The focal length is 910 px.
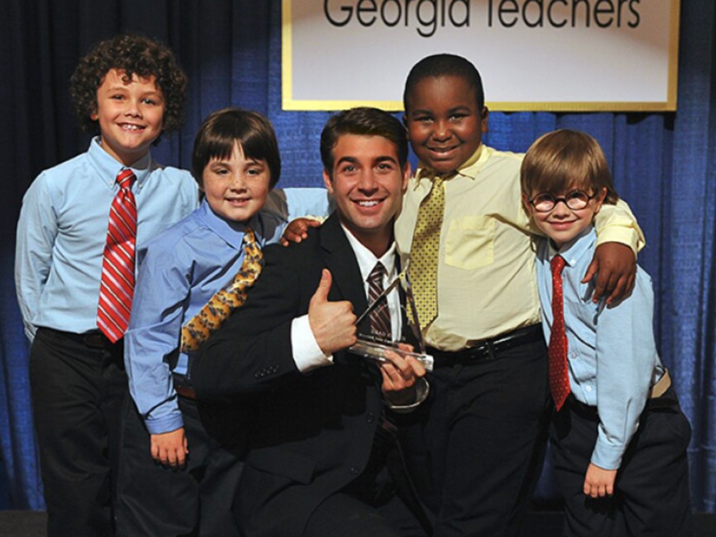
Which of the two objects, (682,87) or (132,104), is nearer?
(132,104)

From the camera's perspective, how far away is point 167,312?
1.88 meters

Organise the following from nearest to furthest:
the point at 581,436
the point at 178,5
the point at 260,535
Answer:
the point at 260,535 → the point at 581,436 → the point at 178,5

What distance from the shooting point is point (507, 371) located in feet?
6.88

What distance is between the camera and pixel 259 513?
5.58ft

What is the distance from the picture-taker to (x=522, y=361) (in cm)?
210

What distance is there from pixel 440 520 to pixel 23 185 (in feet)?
5.70

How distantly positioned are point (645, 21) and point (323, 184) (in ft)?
3.84

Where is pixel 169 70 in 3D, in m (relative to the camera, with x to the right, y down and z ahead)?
(-0.47, -0.50, 2.27)

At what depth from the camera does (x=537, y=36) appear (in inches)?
116

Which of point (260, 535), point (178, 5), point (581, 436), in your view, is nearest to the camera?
point (260, 535)

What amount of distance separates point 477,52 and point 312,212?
1.01 meters

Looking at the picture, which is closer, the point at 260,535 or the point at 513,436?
the point at 260,535

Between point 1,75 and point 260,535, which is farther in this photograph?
point 1,75

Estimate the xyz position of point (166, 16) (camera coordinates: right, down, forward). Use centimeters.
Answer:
(-61, -80, 290)

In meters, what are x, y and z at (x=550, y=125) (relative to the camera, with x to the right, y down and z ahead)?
(0.63, -0.47, 2.98)

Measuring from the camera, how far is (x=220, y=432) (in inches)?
74.7

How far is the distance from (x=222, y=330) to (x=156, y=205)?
625 mm

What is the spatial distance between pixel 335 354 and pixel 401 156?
1.48 feet

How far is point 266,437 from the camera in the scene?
5.82ft

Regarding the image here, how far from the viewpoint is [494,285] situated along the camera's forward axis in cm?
209

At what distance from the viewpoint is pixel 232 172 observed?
195cm

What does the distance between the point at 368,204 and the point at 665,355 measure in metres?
1.68
